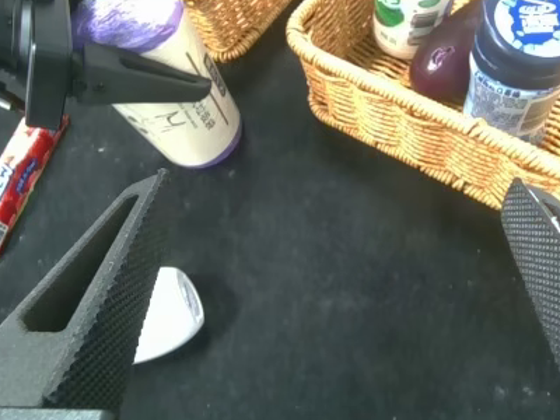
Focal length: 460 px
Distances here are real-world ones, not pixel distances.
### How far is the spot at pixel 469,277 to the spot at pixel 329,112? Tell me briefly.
Around 13.9 cm, point to point.

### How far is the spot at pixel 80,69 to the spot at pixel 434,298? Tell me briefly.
Around 21.6 cm, point to point.

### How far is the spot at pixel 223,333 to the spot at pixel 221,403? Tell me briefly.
Around 3.9 cm, point to point.

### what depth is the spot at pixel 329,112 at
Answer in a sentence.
The spot at pixel 329,112 sits about 30.6 cm away.

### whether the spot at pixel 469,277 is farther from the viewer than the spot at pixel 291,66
No.

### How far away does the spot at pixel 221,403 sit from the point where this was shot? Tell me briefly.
Approximately 25.5 cm.

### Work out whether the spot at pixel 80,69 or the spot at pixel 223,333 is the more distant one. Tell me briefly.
The spot at pixel 223,333, by depth.

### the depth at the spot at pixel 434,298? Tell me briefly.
Estimated at 24.7 cm.

